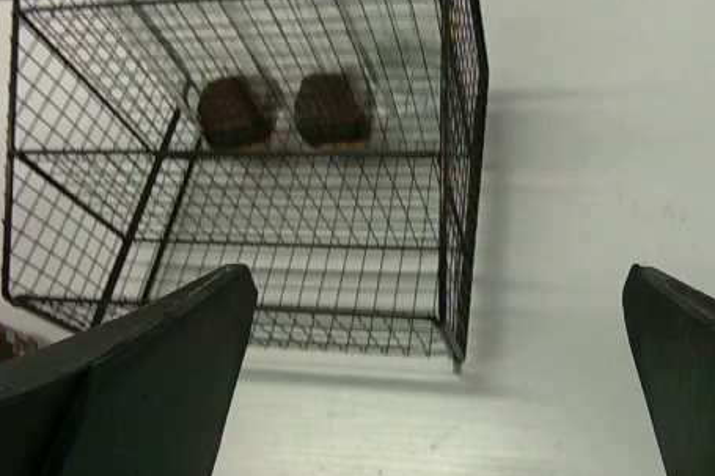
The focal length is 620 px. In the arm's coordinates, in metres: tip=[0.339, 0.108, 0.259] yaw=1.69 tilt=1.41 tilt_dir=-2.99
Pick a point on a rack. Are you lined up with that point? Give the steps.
Rack: at (354, 239)
Where the gripper would land, going straight down: (511, 451)
Error right in the image ~ -0.106 m
Error up in the image ~ 0.148 m
Image right, in the arm's axes = (cos(yaw), sin(yaw)) = (cos(1.69), sin(1.69)) = (-0.119, 0.993)
Image up, in the arm's axes = (-sin(yaw), cos(yaw)) = (-0.993, -0.119)
Move = error right * image right + error up * image up = -0.106 * (-0.119, 0.993) + 0.148 * (-0.993, -0.119) = (-0.134, -0.123) m
Goal = tip + move = (0.339, 0.108) + (-0.134, -0.123) = (0.205, -0.015) m
Length of the move = sqrt((-0.134)**2 + (-0.123)**2) = 0.182 m
Lined up (within 0.02 m)? 0.182 >= 0.02, so no
